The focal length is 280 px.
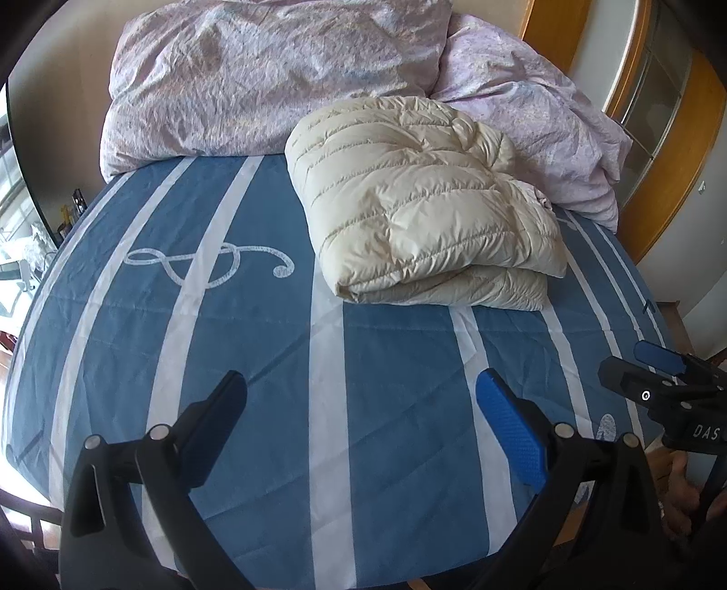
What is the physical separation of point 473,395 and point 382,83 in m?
0.476

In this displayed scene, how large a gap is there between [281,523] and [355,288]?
0.180 meters

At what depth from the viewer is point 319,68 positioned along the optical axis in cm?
33.2

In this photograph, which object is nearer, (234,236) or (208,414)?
(208,414)

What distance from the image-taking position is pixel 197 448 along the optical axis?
6.3 centimetres

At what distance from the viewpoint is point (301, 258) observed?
0.929 feet

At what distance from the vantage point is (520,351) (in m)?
0.252

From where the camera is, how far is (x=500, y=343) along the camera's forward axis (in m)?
0.255

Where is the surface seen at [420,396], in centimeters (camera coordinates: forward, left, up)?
(21.2, -4.7, -8.1)

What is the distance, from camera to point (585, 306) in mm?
317

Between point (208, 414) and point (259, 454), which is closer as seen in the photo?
point (208, 414)

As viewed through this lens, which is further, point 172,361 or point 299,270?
point 299,270

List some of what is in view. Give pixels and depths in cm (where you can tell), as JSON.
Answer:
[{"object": "blue striped bed sheet", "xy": [254, 326], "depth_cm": 22.7}, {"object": "wooden-framed wardrobe", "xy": [658, 105]}]

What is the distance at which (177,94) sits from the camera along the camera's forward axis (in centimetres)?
30.1

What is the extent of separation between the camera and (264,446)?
170mm

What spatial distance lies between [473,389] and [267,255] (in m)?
0.239

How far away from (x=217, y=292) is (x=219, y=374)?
8.4 centimetres

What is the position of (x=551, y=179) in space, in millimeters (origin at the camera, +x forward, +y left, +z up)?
(438, -389, 242)
